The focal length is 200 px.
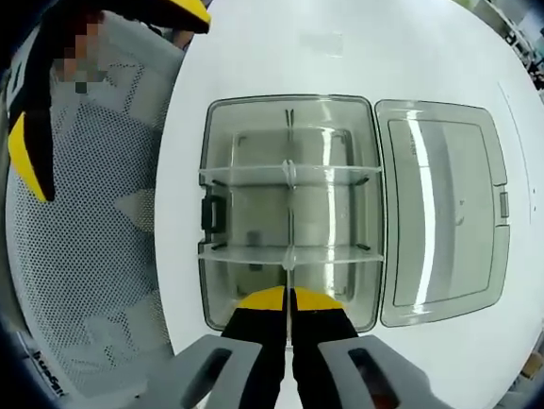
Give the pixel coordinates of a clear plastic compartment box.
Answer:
(208, 148)

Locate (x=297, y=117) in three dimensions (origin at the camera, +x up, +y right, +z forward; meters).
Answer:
(0.070, 0.020, 0.149)

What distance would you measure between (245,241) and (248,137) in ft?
0.299

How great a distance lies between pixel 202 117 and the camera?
18.1cm

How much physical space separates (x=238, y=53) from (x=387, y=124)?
187 millimetres

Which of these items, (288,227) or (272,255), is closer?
(272,255)

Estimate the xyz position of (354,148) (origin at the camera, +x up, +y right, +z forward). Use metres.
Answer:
(0.048, 0.070, 0.155)

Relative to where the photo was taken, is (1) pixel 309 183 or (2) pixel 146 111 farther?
(2) pixel 146 111

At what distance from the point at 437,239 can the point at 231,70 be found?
254 millimetres

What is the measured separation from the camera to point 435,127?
0.107 meters

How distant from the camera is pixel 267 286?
0.158 meters

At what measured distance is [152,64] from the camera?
0.169 m

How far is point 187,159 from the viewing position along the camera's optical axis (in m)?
0.179

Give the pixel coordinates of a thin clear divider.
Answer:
(288,252)

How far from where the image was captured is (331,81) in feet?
0.551

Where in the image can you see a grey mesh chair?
(88, 252)

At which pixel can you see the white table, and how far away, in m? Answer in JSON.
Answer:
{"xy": [342, 35], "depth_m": 0.171}

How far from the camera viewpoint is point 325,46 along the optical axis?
17.2 centimetres

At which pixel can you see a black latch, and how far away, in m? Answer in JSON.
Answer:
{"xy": [215, 216], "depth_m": 0.130}

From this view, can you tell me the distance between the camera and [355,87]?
0.540 feet

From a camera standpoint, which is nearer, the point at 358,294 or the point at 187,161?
the point at 358,294

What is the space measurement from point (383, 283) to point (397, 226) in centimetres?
3.9
